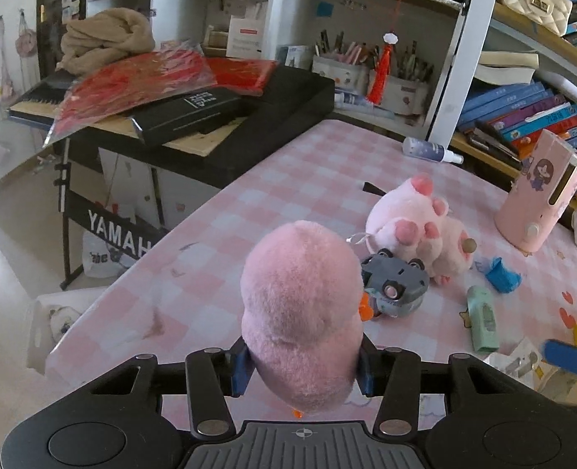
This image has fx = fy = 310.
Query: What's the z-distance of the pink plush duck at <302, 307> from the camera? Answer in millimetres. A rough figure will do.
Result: 92
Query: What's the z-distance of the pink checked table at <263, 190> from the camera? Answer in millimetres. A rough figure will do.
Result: 371
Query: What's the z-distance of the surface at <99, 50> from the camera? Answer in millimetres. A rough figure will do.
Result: 647
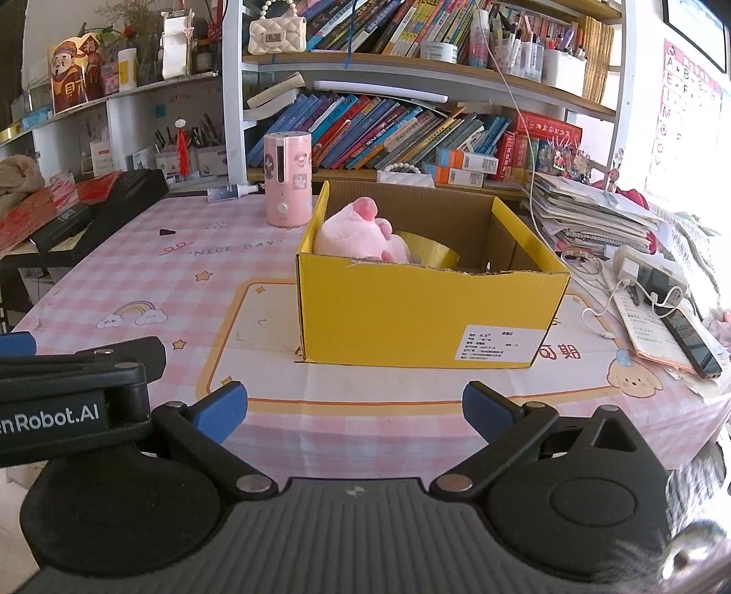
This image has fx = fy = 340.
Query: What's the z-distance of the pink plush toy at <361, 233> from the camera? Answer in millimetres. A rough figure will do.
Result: 291
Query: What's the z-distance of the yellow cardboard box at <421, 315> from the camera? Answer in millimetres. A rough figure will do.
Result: 294
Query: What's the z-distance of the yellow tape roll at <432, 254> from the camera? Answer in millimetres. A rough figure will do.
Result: 386
